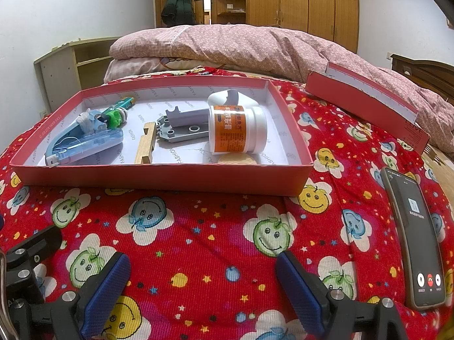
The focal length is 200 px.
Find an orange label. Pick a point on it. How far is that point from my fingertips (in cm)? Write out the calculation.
Where the fingertips would meet: at (205, 254), depth ≈ 12.9 cm
Orange label: at (229, 118), depth ≈ 14.0 cm
Forward = object depth - fingertip depth = 14.0 - 12.9 = 1.1 cm
Right of the fingertips ≈ 1.8 cm
Down from the fingertips ≈ -9.6 cm
Total distance = √(forward² + right² + down²) = √(1.1² + 1.8² + (-9.6)²) = 9.8 cm
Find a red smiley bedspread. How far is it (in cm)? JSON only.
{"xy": [202, 322], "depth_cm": 9.2}
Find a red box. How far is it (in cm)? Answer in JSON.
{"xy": [264, 178], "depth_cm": 12.8}
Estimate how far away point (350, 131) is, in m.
0.206
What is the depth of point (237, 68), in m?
0.611
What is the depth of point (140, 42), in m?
0.586
